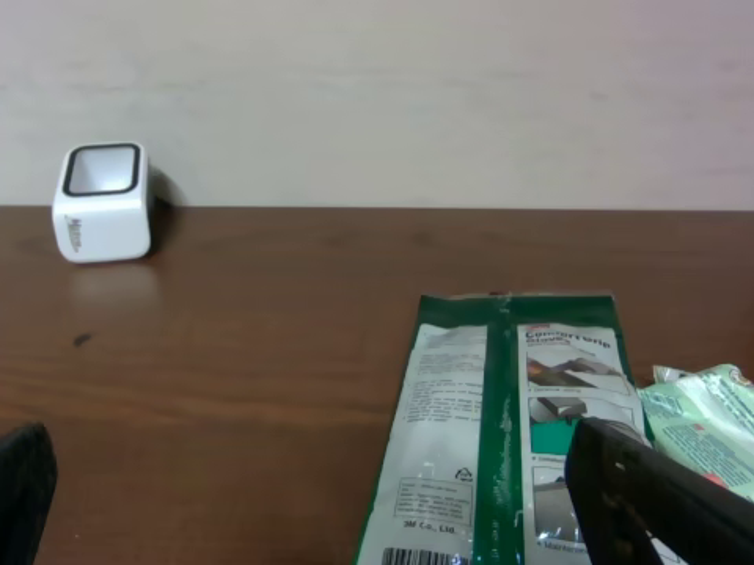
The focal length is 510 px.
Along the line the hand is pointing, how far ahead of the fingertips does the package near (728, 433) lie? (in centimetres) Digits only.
14.8

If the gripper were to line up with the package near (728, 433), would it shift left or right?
right

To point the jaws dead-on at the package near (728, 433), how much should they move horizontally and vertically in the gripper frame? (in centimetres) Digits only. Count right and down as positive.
23.4, 12.2

